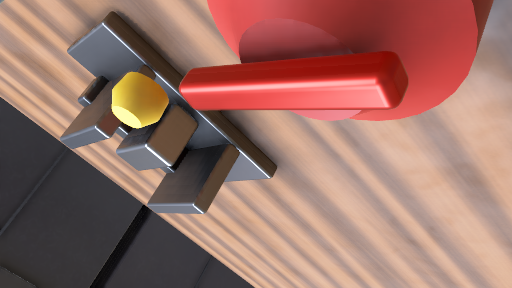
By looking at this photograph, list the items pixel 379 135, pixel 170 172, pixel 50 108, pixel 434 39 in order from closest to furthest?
1. pixel 434 39
2. pixel 379 135
3. pixel 170 172
4. pixel 50 108

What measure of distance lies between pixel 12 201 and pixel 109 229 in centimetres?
40.8

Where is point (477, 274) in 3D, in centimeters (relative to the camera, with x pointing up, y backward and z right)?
(-10.9, -40.0, 18.5)

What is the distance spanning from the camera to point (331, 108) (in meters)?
0.151

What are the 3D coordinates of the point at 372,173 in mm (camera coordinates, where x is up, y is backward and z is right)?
(-21, -347, 84)

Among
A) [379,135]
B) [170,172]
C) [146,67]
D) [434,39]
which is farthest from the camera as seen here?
[170,172]

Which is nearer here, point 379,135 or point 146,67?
point 379,135

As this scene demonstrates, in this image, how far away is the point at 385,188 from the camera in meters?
0.355

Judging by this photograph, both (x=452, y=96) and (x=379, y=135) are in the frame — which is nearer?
(x=452, y=96)

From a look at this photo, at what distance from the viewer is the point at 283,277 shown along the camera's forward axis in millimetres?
680

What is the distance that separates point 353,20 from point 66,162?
2016mm

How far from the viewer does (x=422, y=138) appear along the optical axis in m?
0.289

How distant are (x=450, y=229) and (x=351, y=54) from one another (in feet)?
0.864

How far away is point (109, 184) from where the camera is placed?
6.872 ft

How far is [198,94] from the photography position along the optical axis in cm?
18.1

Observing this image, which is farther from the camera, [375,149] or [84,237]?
[84,237]

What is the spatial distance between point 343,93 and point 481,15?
59mm

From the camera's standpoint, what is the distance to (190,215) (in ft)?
2.102

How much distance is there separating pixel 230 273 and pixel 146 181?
194.4 cm

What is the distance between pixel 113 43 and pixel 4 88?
303 millimetres

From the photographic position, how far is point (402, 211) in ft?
1.220

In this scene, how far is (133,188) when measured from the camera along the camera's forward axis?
0.660 meters

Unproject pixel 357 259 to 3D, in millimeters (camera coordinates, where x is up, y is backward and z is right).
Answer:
(-120, -496, 105)
